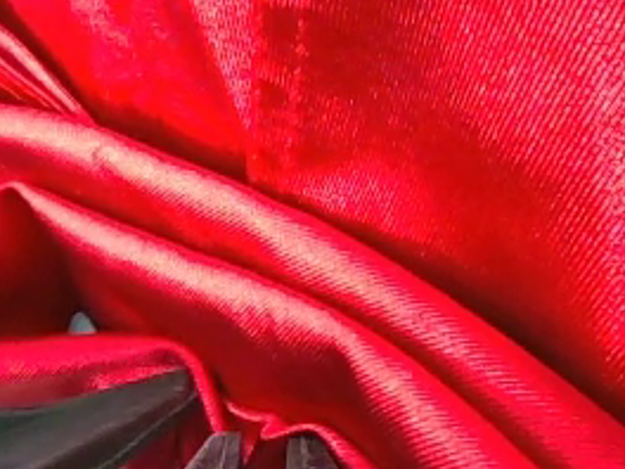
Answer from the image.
Question: Checking: how far is the spot at (488, 415) from the spot at (53, 394)?
[a] 0.82 m
[b] 0.41 m
[c] 0.11 m
[d] 0.21 m
Answer: c

Question: depth of the spot at (31, 124)
[a] 0.09 m
[b] 0.17 m
Answer: b

Question: which of the spot at (406, 280) and the spot at (533, 69) does the camera see from farther away
[a] the spot at (533, 69)
[b] the spot at (406, 280)
Answer: b

Question: Guess how far the spot at (53, 394) is from the lens.
[a] 0.19 m
[b] 0.37 m
Answer: a

Question: which one is more distant the spot at (263, 446) or the spot at (488, 415)
[a] the spot at (263, 446)
[b] the spot at (488, 415)
Answer: a

Question: For this image, determine the depth of the spot at (576, 271).
[a] 0.10 m
[b] 0.19 m
Answer: a

Question: I need the actual distance from the spot at (406, 280) to the spot at (263, 446), not the on-screen one.
[a] 0.08 m
[b] 0.04 m
Answer: b

